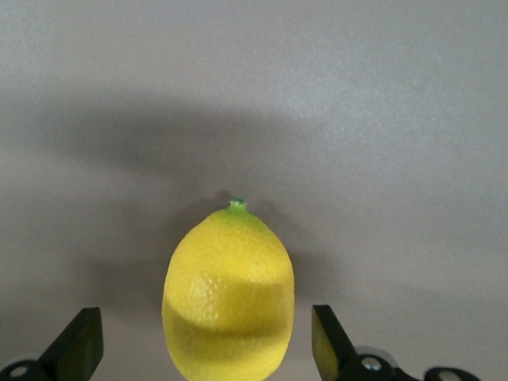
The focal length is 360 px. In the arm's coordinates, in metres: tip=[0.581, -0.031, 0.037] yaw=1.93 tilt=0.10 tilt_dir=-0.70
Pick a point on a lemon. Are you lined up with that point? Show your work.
Lemon: pixel (230, 296)
Where the gripper would land: (207, 311)
Error right in the picture: about 0.013 m
Error up in the picture: about 0.021 m
Picture right, in the arm's axes = (cos(yaw), sin(yaw)) = (cos(1.93), sin(1.93)) = (-0.352, 0.936)
Picture up, in the arm's axes = (-sin(yaw), cos(yaw)) = (-0.936, -0.352)
Move = error right * picture right + error up * picture up = 0.013 * (-0.352, 0.936) + 0.021 * (-0.936, -0.352) = (-0.024, 0.005) m
Target = tip + move = (0.581, -0.031) + (-0.024, 0.005) = (0.557, -0.026) m
Distance to move = sqrt((-0.024)^2 + 0.005^2) = 0.025 m
Lined up (within 0.02 m)? 0.025 >= 0.02, so no
